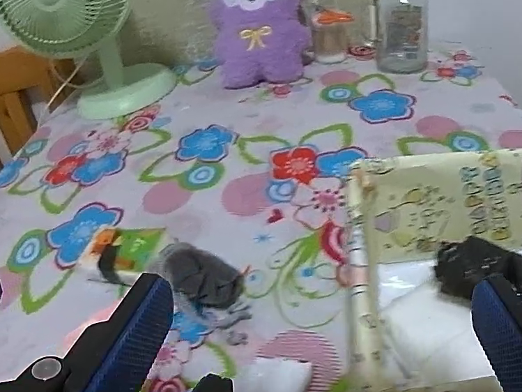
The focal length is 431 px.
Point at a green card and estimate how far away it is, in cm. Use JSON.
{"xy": [127, 249], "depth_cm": 31.0}
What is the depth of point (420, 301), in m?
0.239
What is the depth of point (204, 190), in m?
0.414
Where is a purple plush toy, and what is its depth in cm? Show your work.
Pixel: (262, 19)
Edge pixels: (214, 23), (300, 13)
Size in the image = sqrt((300 - 214)^2 + (23 - 13)^2) = 87 px
Actual size ≈ 12.7 cm
Distance from the camera = focal length * actual size / size in the image = 431 * 12.7 / 87 = 62.9 cm
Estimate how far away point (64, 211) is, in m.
0.398
